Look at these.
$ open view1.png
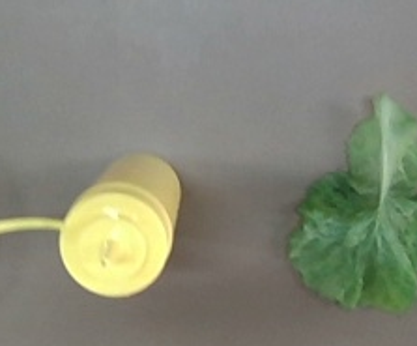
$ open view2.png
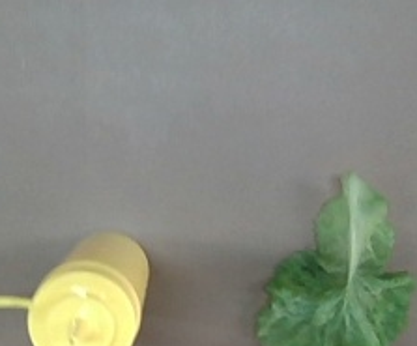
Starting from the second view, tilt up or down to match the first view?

down

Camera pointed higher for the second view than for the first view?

yes

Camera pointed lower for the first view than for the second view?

yes

